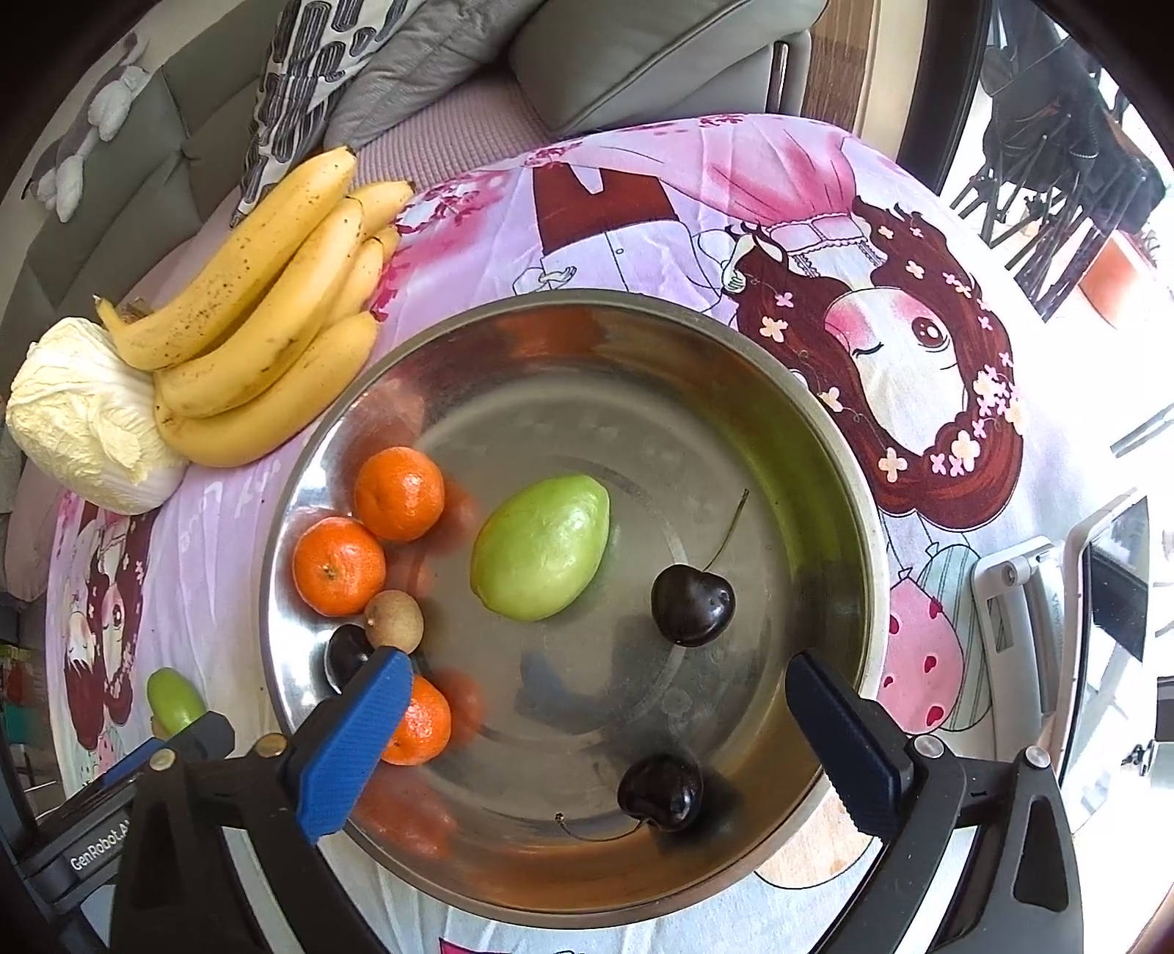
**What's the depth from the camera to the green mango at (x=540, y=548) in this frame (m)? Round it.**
Approx. 0.13 m

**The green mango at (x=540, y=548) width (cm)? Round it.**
Approx. 4 cm

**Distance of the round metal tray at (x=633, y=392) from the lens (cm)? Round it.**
Approx. 18 cm

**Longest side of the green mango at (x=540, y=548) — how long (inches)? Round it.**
Approx. 2 in

